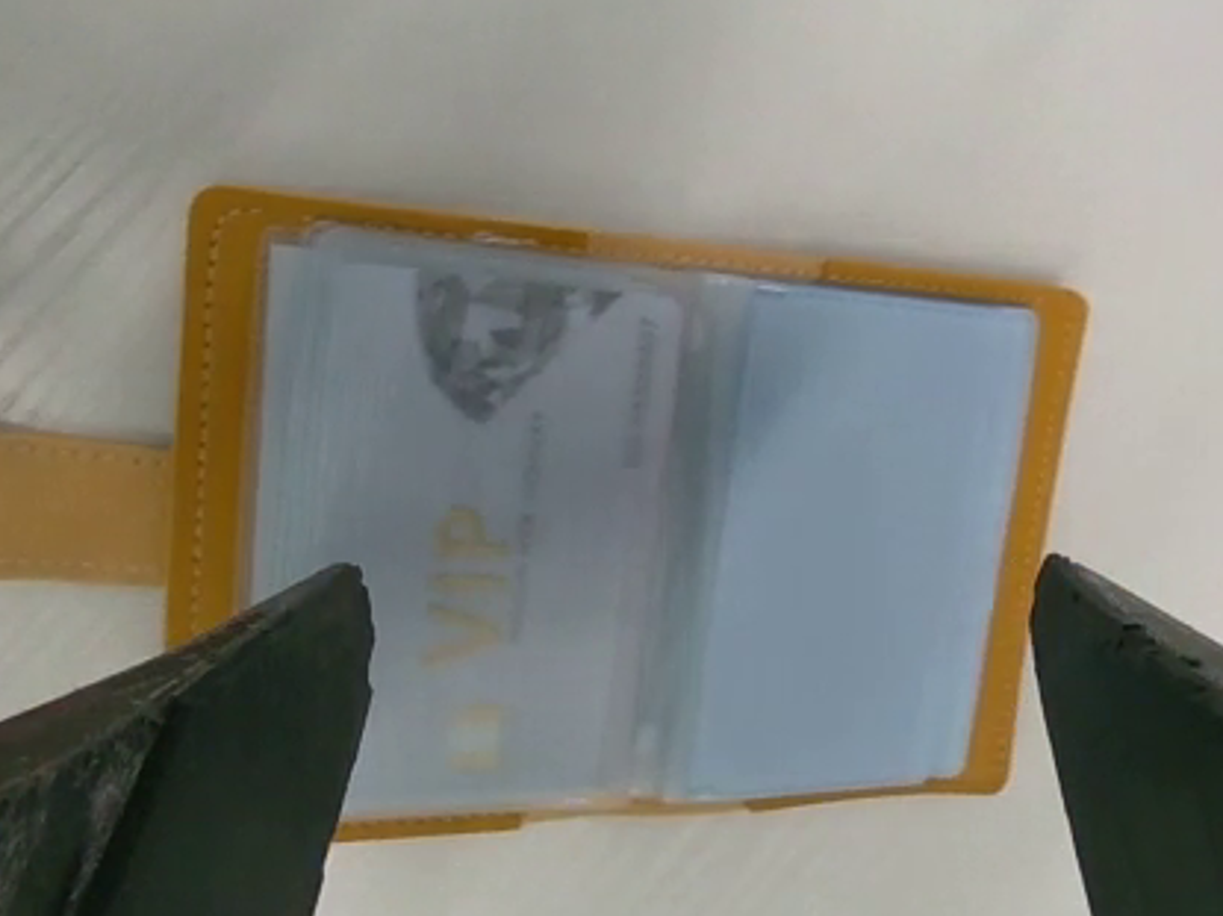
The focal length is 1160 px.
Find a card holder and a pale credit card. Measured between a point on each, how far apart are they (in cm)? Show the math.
Card holder: pixel (691, 511), depth: about 19.9 cm
Pale credit card: pixel (481, 419), depth: about 18.1 cm
Offset in the image plane: about 3.6 cm
Depth offset = 19.9 - 18.1 = 1.8 cm
Distance = sqrt(offset in the image plane^2 + depth offset^2) = sqrt(3.6^2 + 1.8^2) = 4.0 cm
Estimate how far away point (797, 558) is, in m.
0.21
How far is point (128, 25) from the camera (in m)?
0.16
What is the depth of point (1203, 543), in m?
0.25
